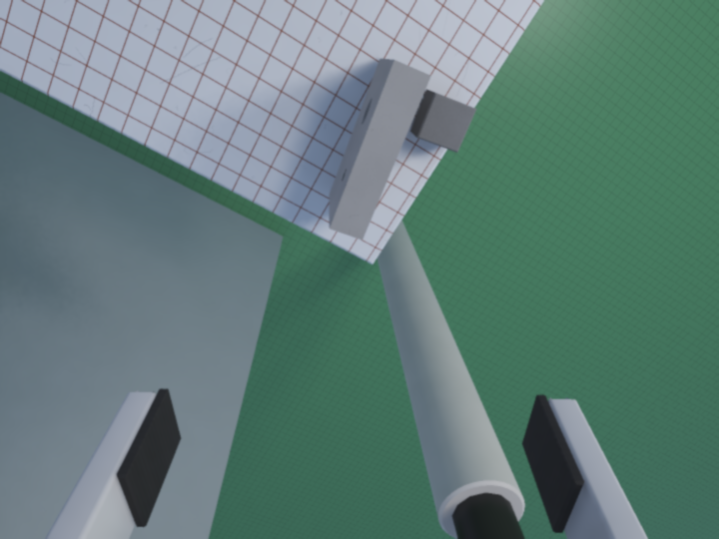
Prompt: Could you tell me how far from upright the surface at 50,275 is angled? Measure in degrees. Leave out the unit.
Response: 0

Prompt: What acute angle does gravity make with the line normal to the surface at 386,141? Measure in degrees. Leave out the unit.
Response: 0

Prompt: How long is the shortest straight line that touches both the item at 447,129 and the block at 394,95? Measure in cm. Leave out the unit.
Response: 1.5

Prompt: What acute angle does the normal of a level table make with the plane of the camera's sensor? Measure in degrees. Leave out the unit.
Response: 65

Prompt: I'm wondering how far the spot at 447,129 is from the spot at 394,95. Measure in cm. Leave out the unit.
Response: 6.5

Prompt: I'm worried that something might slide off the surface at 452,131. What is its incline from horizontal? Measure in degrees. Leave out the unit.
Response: 0

